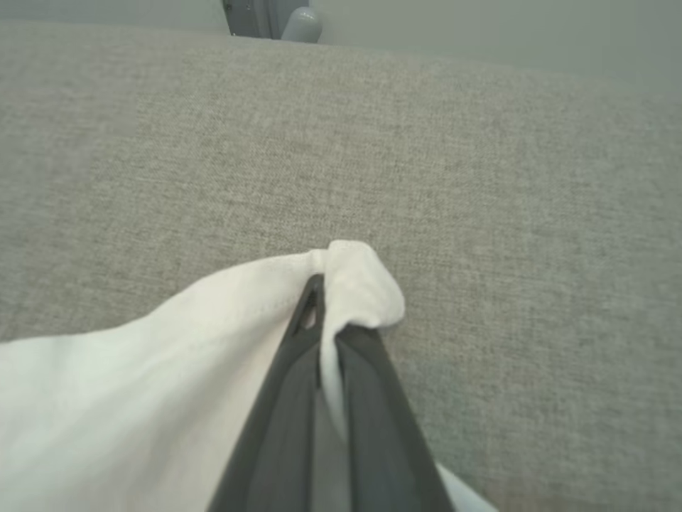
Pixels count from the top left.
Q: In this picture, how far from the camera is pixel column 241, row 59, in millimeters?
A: 150 millimeters
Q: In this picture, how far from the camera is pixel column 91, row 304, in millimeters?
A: 92 millimeters
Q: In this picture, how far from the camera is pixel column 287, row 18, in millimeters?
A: 415 millimeters
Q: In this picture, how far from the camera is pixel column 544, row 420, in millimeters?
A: 90 millimeters
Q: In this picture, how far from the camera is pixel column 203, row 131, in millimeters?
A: 125 millimeters
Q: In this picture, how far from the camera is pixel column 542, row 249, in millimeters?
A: 111 millimeters
